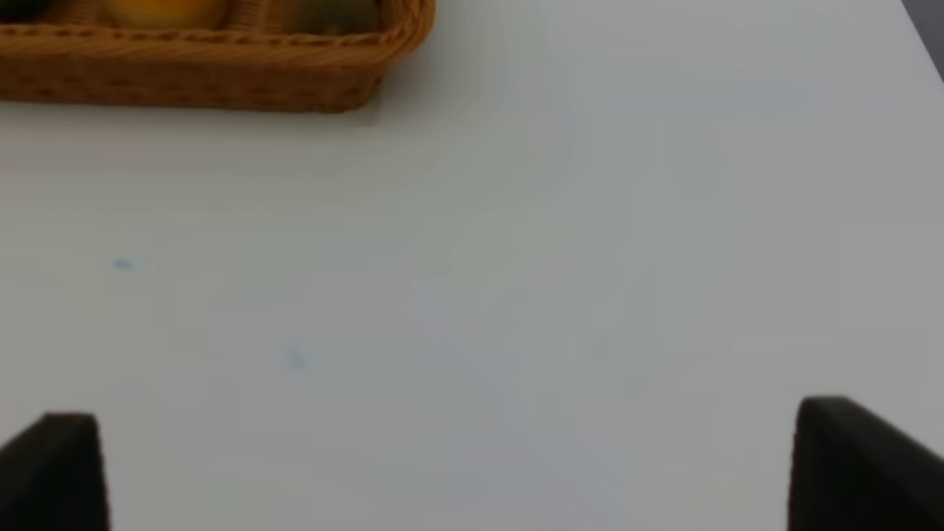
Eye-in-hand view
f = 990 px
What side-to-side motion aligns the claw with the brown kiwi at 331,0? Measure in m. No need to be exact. 0.04 m to the left.
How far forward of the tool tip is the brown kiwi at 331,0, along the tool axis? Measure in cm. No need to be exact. 38 cm.
